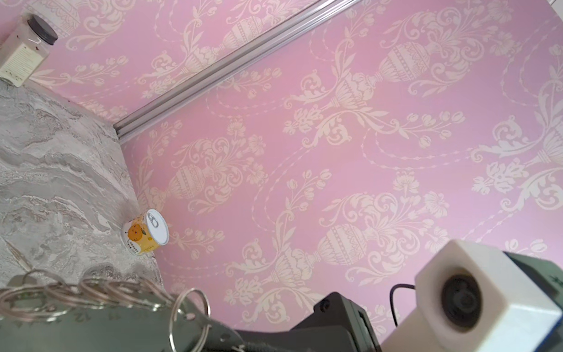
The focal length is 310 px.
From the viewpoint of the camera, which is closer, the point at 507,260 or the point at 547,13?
the point at 507,260

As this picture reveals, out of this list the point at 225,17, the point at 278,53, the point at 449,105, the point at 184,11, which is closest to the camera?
the point at 184,11

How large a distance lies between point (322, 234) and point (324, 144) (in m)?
0.186

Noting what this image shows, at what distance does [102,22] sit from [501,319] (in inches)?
25.03

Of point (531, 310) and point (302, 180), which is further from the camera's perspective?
point (302, 180)

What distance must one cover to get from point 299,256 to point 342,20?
0.516m

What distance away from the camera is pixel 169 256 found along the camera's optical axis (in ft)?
2.370

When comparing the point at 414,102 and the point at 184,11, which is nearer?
the point at 184,11

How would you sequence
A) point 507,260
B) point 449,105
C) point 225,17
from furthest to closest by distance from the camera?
point 449,105 → point 225,17 → point 507,260

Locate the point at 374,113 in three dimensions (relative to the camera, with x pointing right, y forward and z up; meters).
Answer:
(0.194, 0.717, 0.125)

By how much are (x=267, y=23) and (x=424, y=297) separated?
704 mm

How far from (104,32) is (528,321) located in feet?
2.138

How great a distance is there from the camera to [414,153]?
691 millimetres

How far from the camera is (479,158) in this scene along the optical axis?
673 mm

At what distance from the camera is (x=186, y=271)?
0.711 m

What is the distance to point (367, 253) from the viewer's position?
2.192 feet

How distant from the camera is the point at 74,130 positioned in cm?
57.2

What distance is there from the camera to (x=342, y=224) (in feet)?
2.247

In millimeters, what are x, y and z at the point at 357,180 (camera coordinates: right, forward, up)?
(158, 697, -10)

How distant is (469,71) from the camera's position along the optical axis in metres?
0.705

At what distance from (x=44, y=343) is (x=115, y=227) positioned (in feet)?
1.769

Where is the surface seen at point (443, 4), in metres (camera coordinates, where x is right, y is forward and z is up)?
(0.335, 0.735, 0.338)

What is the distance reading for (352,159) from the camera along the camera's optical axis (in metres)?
0.706
